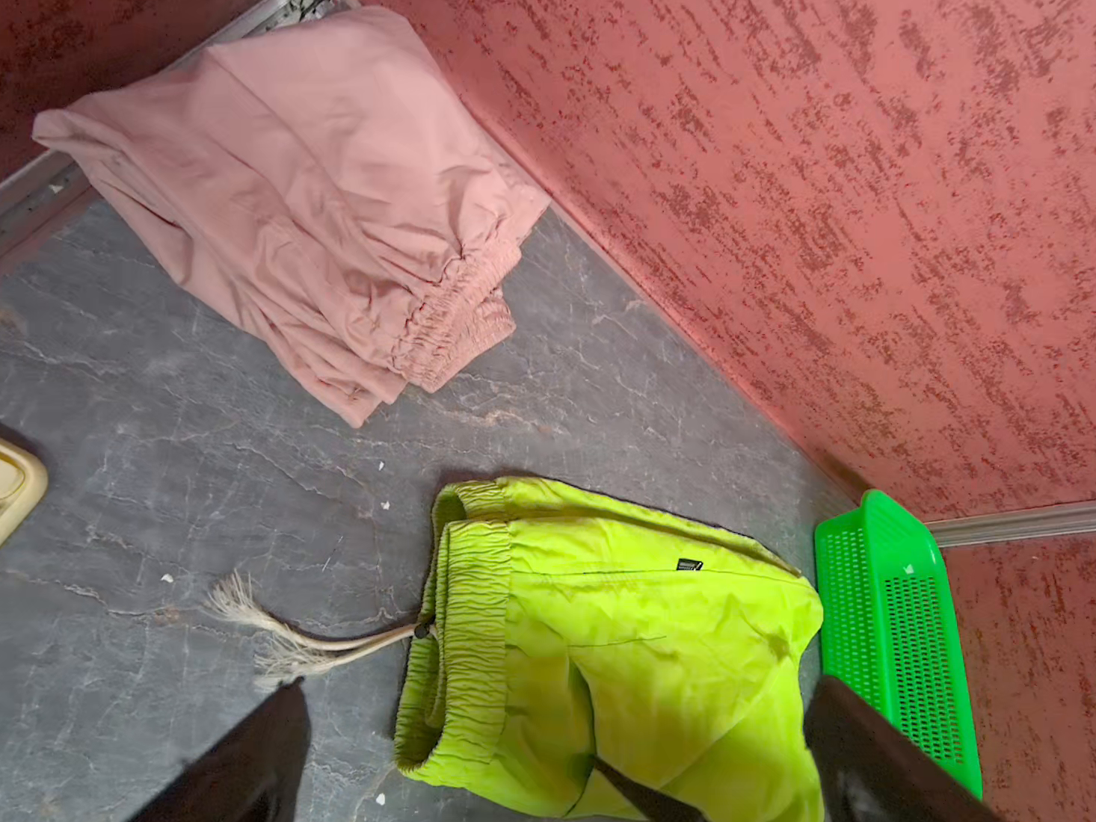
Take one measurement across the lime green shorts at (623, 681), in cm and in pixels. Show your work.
Physical span ≈ 26.9 cm
Opposite edges: (588, 814), (668, 515)
Span in pixels = √((668 - 588)² + (814 - 515)²) = 310 px
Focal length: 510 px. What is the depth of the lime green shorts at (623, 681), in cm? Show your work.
Distance from the camera = focal length · physical span / span in pixels = 510 · 26.9 / 310 = 44.3 cm
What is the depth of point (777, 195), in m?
0.551
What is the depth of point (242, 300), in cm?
34.3
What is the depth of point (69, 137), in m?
0.293
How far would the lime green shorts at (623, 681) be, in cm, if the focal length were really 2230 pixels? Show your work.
Distance from the camera = focal length · physical span / span in pixels = 2230 · 26.9 / 310 = 193.5 cm
